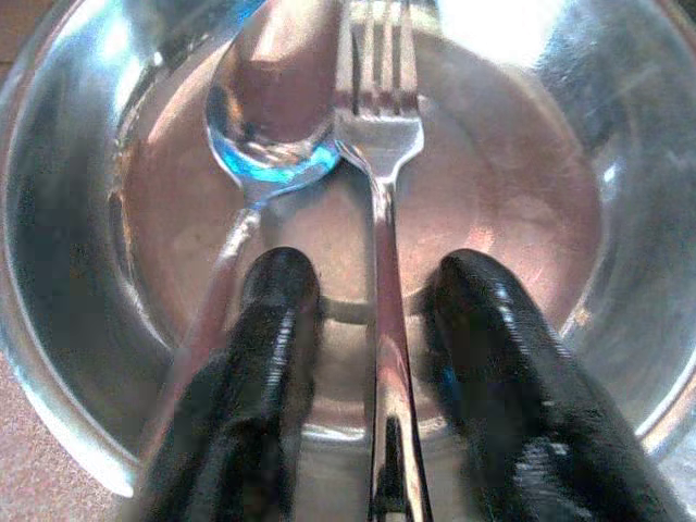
<question>What's the camera's distance to the spoon at 266,109?</question>
<answer>about 4.7 in</answer>
<question>Please compute the straight-line distance between the spot at 260,397 and the fork at 381,143.</question>
<answer>about 2.9 in</answer>
<question>Which object, the spot at 119,342 or the spot at 333,215, has more distance to the camera?</question>
<answer>the spot at 333,215</answer>
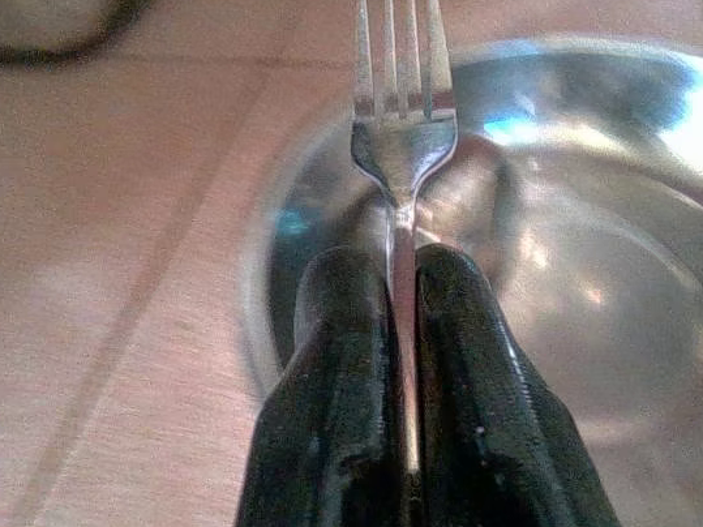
<question>What's the camera's distance to the spot at 697,513?</question>
<answer>about 4.4 in</answer>
<question>Please compute the straight-line distance between the spot at 686,103 and the fork at 402,118.</question>
<answer>about 3.8 in</answer>
<question>Which object, the spot at 137,264 or the spot at 60,522, has more distance to the camera?</question>
<answer>the spot at 137,264</answer>
